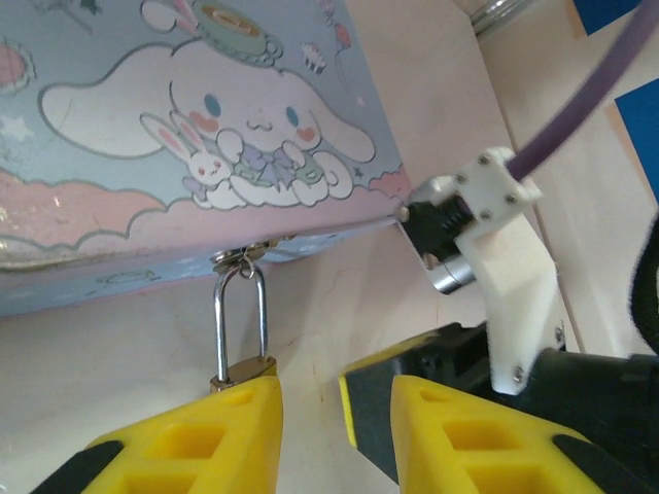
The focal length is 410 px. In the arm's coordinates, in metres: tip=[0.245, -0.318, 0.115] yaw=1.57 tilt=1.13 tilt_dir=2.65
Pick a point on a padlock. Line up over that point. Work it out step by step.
Padlock: pixel (244, 367)
Going straight down, the gripper lands at: (267, 406)
Error right in the picture ≈ 0.026 m (measured in the arm's xy plane; from this camera angle, the point appears left of the landing spot)
Error up in the picture ≈ 0.021 m
Picture right, in the arm's axes = (cos(yaw), sin(yaw)) = (cos(1.57), sin(1.57)) = (0.001, 1.000)
Picture up, in the arm's axes = (-sin(yaw), cos(yaw)) = (-1.000, 0.001)
Move = error right * picture right + error up * picture up = 0.026 * (0.001, 1.000) + 0.021 * (-1.000, 0.001) = (-0.021, 0.026) m
New position = tip + move = (0.245, -0.318) + (-0.021, 0.026) = (0.224, -0.292) m
Distance to move = sqrt((-0.021)^2 + 0.026^2) = 0.033 m
Lined up already (within 0.02 m)? 0.033 >= 0.02, so no
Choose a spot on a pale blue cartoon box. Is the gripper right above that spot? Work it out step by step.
Pale blue cartoon box: pixel (206, 103)
Going straight down, the gripper lands at: (267, 406)
Error right in the picture ≈ -0.033 m
Error up in the picture ≈ 0.086 m
Picture right, in the arm's axes = (cos(yaw), sin(yaw)) = (cos(1.57), sin(1.57)) = (0.001, 1.000)
Picture up, in the arm's axes = (-sin(yaw), cos(yaw)) = (-1.000, 0.001)
Move = error right * picture right + error up * picture up = -0.033 * (0.001, 1.000) + 0.086 * (-1.000, 0.001) = (-0.086, -0.033) m
New position = tip + move = (0.245, -0.318) + (-0.086, -0.033) = (0.159, -0.351) m
Distance to move = sqrt((-0.086)^2 + (-0.033)^2) = 0.092 m
Lined up (within 0.02 m)? 0.092 >= 0.02, so no
